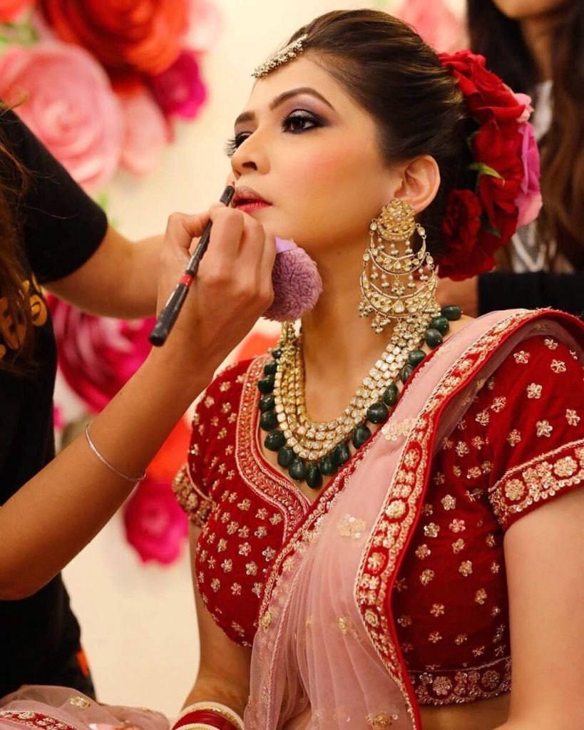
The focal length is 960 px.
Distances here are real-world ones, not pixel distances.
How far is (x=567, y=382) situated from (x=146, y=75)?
1.55m

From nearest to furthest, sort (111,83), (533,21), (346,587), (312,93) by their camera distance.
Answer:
(346,587), (312,93), (533,21), (111,83)

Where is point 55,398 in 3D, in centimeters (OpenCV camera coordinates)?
(-56, 8, 227)

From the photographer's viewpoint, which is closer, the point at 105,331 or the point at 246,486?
the point at 246,486

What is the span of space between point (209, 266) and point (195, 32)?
4.78 feet

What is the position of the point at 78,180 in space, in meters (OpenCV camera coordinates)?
(-0.50, -0.43, 2.22)

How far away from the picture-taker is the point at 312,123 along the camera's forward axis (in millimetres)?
1242

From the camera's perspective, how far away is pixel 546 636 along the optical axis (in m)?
0.97

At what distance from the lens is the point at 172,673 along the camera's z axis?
2.37m

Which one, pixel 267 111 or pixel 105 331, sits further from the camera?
pixel 105 331

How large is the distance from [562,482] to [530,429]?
0.07 meters

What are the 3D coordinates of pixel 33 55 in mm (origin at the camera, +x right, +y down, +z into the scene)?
(-586, -701, 2178)

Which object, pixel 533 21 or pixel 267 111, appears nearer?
pixel 267 111

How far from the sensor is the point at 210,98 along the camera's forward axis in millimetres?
2330

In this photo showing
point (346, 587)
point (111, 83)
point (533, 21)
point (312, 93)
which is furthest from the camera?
point (111, 83)

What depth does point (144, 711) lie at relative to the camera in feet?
4.24

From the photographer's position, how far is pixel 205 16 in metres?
2.30

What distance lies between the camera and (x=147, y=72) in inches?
89.7

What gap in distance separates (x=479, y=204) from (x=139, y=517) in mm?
1315

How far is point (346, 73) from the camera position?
1260mm

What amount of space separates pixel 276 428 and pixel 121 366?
1049 millimetres

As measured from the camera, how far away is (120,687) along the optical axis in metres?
2.35

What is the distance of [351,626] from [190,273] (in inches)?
16.4
